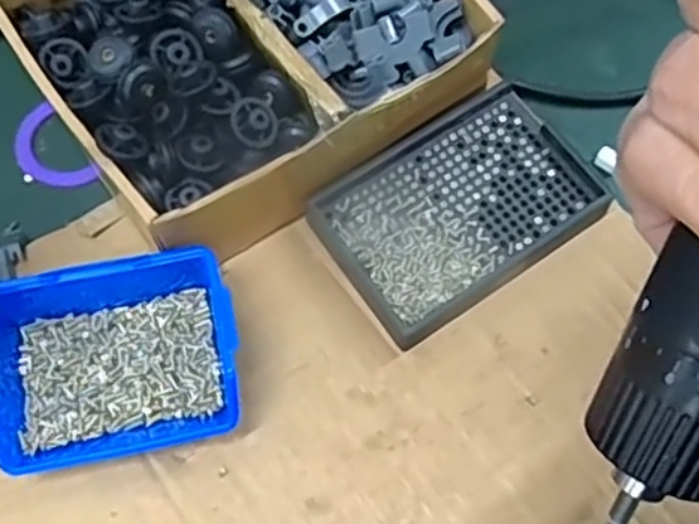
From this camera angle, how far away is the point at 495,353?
0.400m

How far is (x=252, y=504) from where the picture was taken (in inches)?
14.39

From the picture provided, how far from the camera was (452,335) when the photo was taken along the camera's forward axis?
15.80 inches

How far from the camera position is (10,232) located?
1.376ft

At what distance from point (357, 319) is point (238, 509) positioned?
109mm

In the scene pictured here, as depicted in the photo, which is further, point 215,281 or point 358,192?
point 358,192

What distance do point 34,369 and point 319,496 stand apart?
0.147 meters

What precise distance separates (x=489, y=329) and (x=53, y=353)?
0.215 m

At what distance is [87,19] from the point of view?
15.38 inches

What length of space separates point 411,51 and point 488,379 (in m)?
0.169

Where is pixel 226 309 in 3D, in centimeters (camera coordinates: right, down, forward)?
(-5.6, 2.1, 35.8)

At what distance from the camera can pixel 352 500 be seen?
14.45 inches

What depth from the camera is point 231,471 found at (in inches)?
14.61

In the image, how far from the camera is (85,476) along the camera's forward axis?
371 millimetres

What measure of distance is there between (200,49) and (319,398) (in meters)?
0.179

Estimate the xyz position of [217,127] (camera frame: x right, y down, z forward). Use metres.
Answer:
(-0.064, -0.064, 0.380)

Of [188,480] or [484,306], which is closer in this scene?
[188,480]

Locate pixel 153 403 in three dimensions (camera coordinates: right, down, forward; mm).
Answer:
(-92, 67, 372)

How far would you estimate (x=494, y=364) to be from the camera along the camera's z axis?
398 millimetres

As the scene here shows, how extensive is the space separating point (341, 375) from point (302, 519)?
7.1 centimetres
